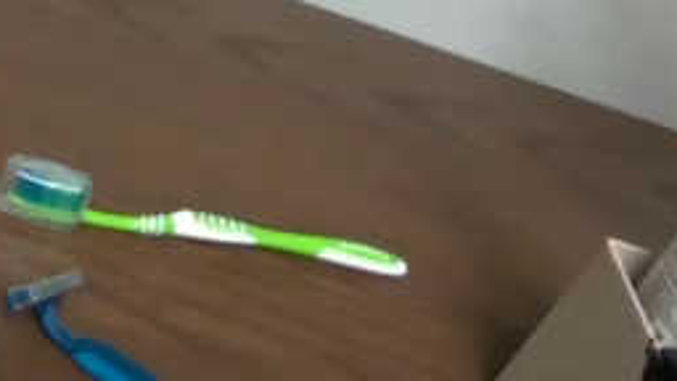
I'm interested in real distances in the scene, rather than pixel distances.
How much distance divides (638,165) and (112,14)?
0.37 meters

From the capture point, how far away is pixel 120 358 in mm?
297

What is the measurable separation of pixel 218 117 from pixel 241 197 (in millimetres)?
63

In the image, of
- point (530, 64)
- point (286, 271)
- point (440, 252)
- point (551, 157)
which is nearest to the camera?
point (286, 271)

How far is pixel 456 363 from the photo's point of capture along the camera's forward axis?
38.5 centimetres

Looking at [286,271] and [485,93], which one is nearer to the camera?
[286,271]

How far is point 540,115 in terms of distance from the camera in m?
0.63

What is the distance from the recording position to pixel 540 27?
646mm

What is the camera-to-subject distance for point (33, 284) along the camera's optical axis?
0.31 meters

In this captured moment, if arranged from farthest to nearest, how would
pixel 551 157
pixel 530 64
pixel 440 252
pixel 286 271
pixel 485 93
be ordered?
pixel 530 64 > pixel 485 93 > pixel 551 157 > pixel 440 252 > pixel 286 271

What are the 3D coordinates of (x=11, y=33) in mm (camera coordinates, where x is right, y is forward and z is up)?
(-173, 431, 83)

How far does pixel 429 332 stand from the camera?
39.4 cm

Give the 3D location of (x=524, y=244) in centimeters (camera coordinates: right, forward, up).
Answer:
(9.7, 48.6, -2.7)

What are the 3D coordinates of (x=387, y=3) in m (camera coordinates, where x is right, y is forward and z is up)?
(0.034, 0.623, 0.135)

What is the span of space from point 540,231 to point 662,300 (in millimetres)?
203

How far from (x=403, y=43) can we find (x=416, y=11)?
0.03 metres

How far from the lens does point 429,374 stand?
37.2 centimetres

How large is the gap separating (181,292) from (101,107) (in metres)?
0.12

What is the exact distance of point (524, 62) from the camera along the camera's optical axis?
66.2 centimetres

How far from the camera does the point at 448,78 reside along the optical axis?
0.61 m

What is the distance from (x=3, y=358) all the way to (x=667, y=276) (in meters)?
0.22

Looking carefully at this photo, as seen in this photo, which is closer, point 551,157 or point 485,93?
point 551,157
